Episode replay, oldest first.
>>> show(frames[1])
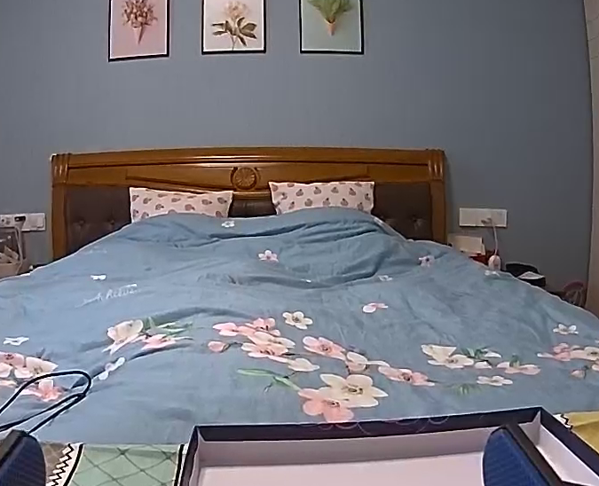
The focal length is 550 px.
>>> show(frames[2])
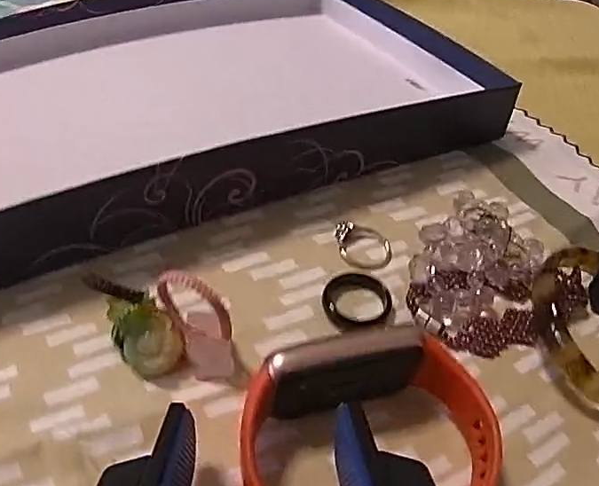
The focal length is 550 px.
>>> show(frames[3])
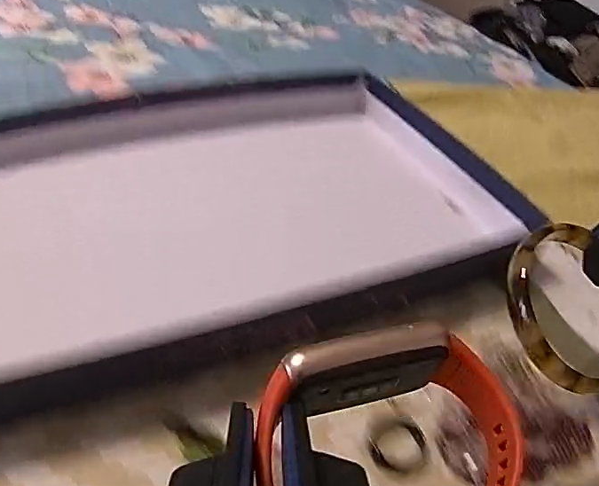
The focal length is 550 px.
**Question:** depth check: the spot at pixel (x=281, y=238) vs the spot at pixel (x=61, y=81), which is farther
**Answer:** spot at pixel (x=61, y=81)

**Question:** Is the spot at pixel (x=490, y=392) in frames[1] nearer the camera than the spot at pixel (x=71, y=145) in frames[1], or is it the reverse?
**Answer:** spot at pixel (x=490, y=392) in frames[1]

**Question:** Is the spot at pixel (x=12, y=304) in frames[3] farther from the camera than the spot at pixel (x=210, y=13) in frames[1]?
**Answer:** no

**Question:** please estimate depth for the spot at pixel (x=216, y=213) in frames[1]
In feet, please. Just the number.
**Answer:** 7

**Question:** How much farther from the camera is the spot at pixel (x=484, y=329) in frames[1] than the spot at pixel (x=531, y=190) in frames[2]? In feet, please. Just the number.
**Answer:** 3

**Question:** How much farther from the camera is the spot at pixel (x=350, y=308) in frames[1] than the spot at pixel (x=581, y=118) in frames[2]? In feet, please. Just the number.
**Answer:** 3

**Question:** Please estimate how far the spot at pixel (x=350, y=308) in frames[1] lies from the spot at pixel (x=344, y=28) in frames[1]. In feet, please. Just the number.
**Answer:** 5

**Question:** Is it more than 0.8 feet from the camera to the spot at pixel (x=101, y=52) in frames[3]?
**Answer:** yes

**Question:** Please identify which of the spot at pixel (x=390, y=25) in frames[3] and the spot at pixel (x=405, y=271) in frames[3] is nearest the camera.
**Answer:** spot at pixel (x=405, y=271) in frames[3]

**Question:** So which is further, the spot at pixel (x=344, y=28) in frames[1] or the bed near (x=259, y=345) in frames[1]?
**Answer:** spot at pixel (x=344, y=28) in frames[1]

